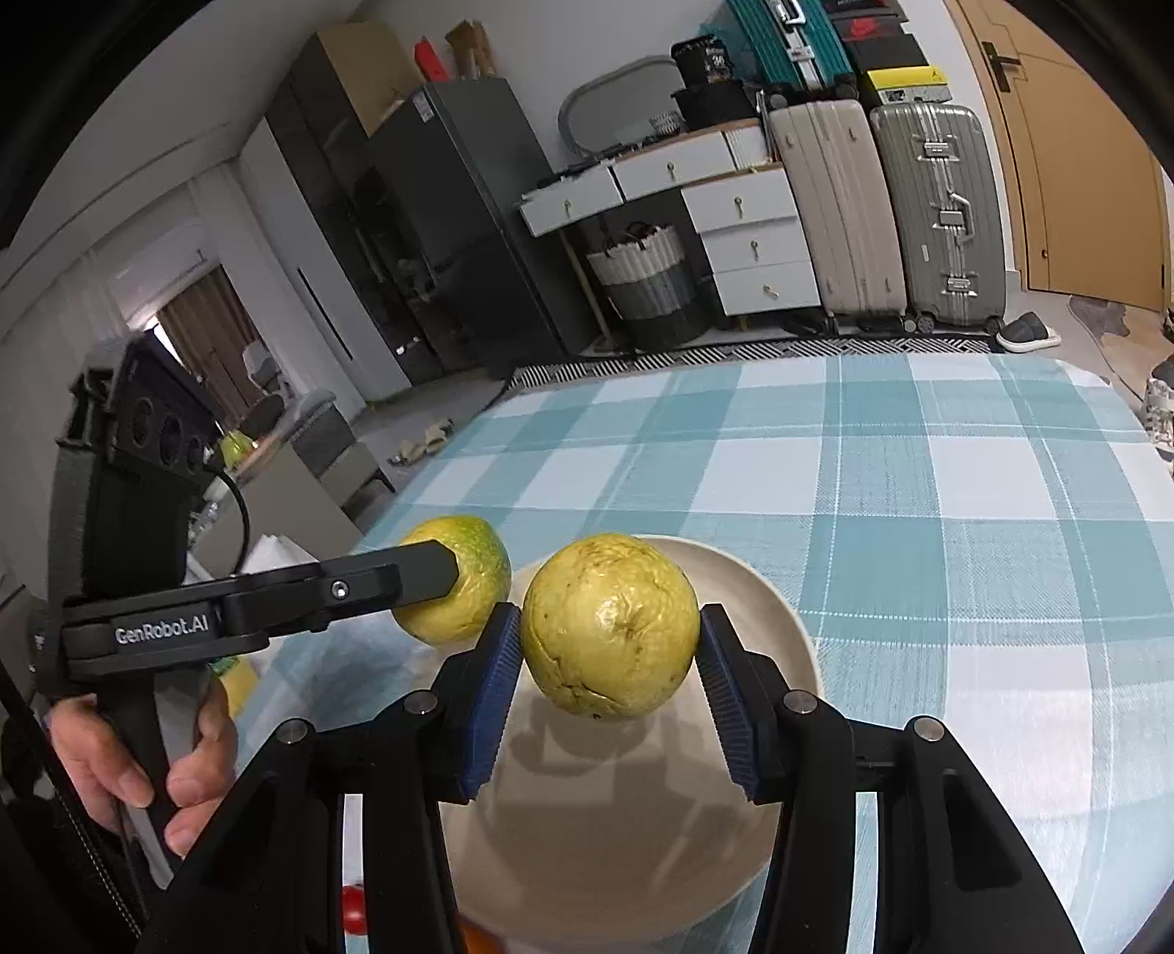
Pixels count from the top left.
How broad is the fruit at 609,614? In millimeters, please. about 47 mm
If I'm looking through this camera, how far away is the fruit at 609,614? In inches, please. about 4.3 in
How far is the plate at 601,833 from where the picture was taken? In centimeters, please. about 17.2 cm
